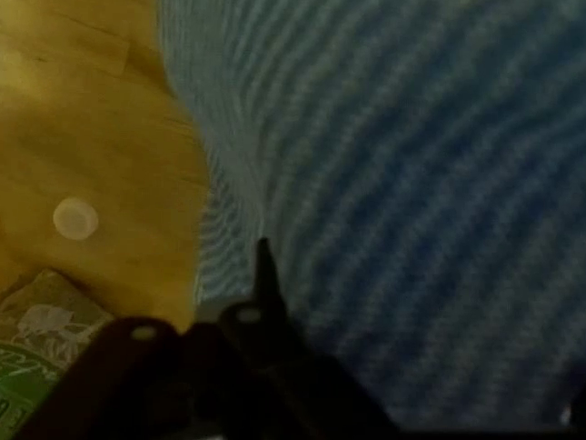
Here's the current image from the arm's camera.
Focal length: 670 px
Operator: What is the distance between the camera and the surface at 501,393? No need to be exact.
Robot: It's 118 mm away.
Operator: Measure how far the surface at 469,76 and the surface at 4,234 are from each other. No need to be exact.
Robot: Close to 406 mm.
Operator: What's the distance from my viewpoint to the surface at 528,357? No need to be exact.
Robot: It's roughly 116 mm from the lens.
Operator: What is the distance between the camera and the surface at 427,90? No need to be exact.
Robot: Looks like 113 mm.
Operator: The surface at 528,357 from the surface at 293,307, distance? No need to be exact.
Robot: Around 41 mm, point to point.
